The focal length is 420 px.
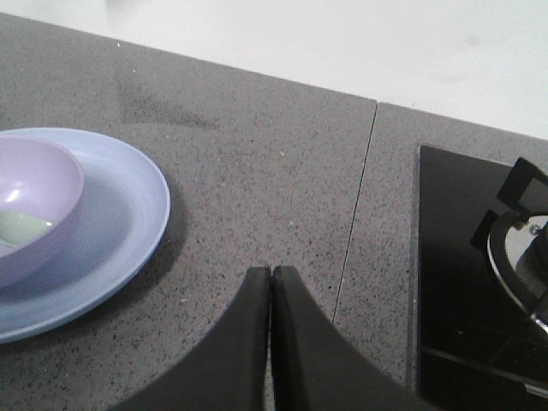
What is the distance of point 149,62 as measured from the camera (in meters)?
0.615

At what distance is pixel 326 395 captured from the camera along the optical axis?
0.201 feet

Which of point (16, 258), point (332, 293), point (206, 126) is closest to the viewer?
point (16, 258)

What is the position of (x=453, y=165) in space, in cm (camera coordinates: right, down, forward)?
(20.4, -2.5, 49.0)

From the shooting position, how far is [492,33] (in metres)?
0.519

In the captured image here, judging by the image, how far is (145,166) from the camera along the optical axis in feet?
1.265

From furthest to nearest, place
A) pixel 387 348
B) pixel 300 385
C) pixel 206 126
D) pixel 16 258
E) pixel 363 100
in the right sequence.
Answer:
1. pixel 363 100
2. pixel 206 126
3. pixel 387 348
4. pixel 16 258
5. pixel 300 385

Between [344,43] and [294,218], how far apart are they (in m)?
0.296

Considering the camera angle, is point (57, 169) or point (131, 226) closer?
point (131, 226)

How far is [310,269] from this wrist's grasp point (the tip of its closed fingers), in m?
0.232

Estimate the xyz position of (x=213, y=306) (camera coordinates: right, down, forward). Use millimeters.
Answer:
(-44, 86, 305)

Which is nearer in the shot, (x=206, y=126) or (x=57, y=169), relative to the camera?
(x=57, y=169)

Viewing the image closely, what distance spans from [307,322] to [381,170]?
1.335 feet

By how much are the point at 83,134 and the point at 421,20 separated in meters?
0.415

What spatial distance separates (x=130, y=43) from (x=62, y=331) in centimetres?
50.2

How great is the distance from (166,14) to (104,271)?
0.444 metres

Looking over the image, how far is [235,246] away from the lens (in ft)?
1.162

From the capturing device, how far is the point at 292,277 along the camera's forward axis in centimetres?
11.0

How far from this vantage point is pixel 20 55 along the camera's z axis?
58.4 cm

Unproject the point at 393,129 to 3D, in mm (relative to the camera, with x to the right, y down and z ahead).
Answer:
(153, -75, 551)

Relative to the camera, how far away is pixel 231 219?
1.246 ft

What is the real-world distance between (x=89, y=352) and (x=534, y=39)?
0.563 m

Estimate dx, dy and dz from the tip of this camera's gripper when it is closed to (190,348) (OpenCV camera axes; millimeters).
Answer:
(-55, 75, 158)

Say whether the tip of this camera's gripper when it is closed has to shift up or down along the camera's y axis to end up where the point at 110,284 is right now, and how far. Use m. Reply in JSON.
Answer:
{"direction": "down", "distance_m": 0.031}

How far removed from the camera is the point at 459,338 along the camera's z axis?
1.007 ft

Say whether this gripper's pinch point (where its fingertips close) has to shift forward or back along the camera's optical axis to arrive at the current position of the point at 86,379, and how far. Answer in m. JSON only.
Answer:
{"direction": "forward", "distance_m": 0.136}

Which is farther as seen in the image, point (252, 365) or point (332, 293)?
point (332, 293)
